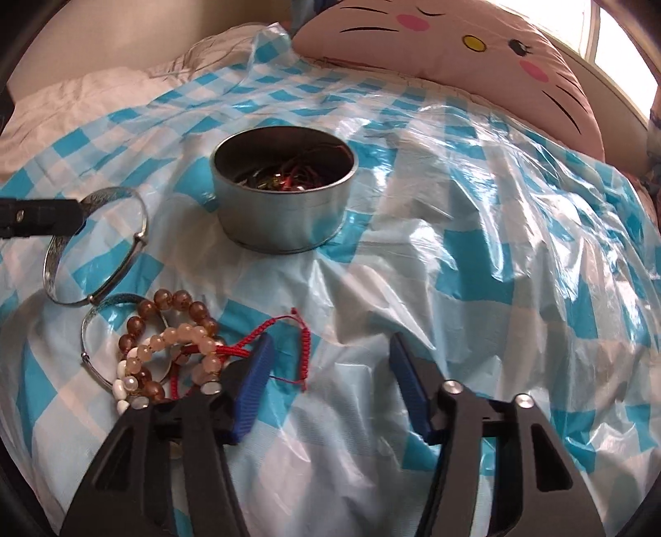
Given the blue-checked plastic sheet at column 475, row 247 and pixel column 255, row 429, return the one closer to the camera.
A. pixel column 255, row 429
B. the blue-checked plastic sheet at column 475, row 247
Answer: A
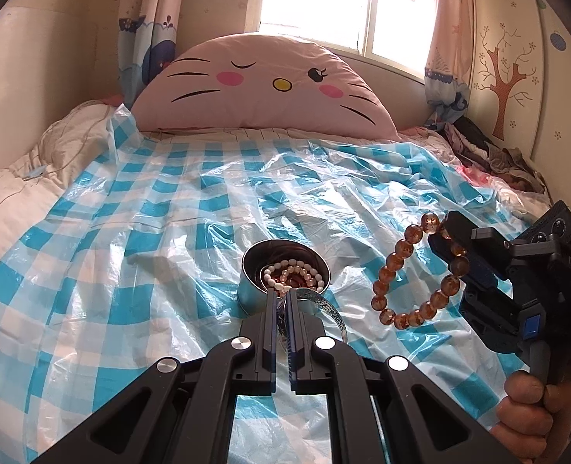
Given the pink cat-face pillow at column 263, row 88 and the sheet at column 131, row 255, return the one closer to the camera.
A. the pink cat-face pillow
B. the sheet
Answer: B
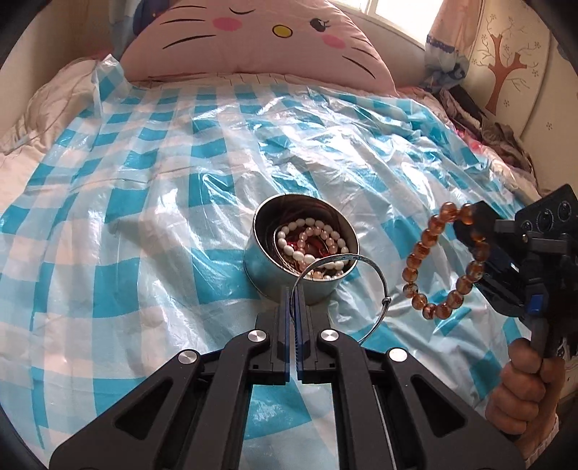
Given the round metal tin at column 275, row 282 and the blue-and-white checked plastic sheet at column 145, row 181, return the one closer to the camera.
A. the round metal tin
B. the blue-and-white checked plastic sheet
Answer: A
